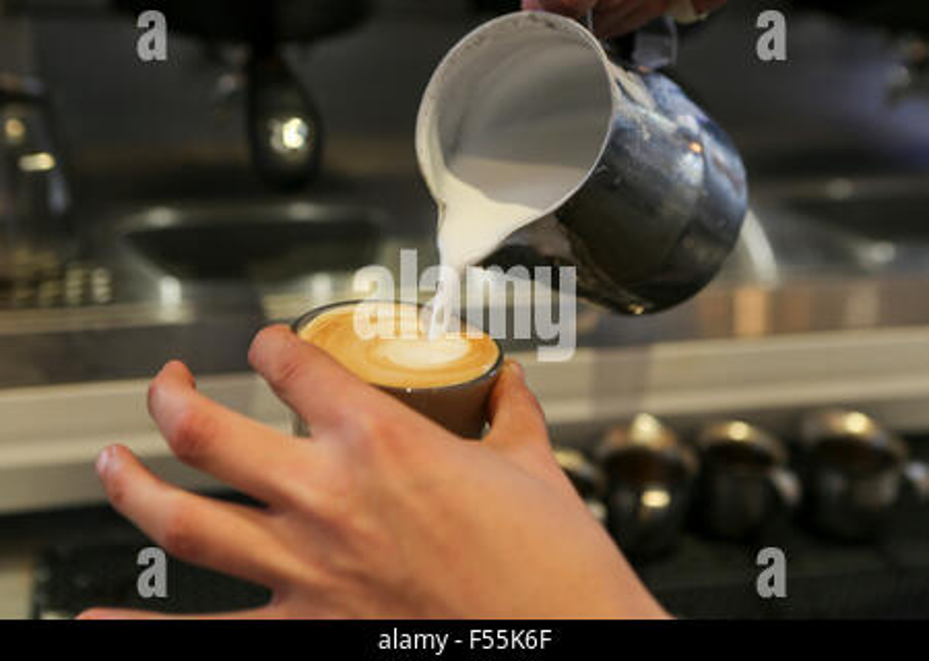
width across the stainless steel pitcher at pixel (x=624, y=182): 9.5 cm
